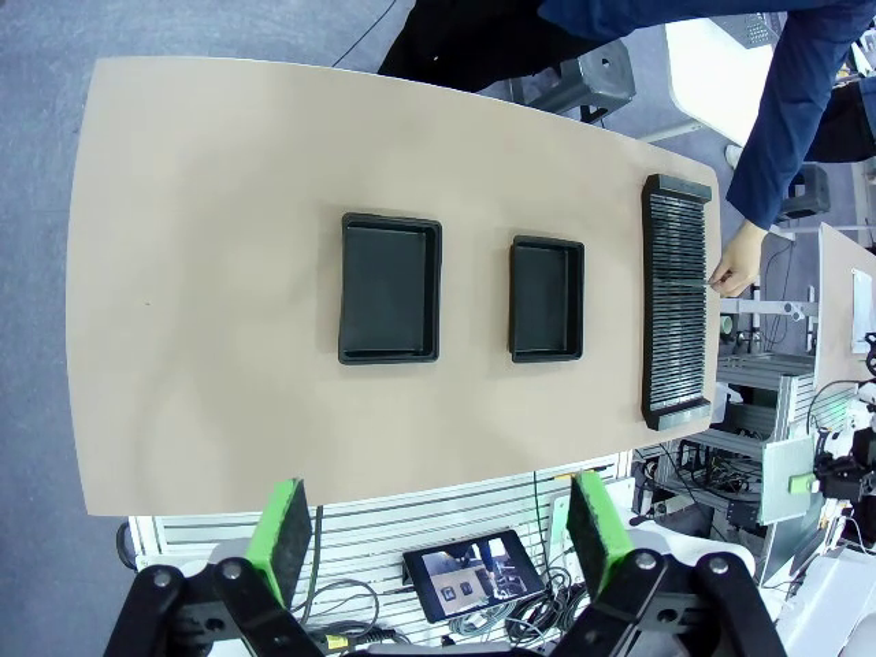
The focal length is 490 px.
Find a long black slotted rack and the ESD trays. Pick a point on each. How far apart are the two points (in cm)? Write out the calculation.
Long black slotted rack: at (679, 316), depth ≈ 89.2 cm
ESD trays: at (392, 288), depth ≈ 66.1 cm
Offset in the image plane ≈ 53.7 cm
Depth offset = 89.2 − 66.1 = 23.1 cm
Total distance = √(offset in the image plane² + depth offset²) = √(53.7² + 23.1²) = 58.5 cm
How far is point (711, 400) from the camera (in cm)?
99.4
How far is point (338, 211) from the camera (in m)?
0.62
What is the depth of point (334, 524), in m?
0.80
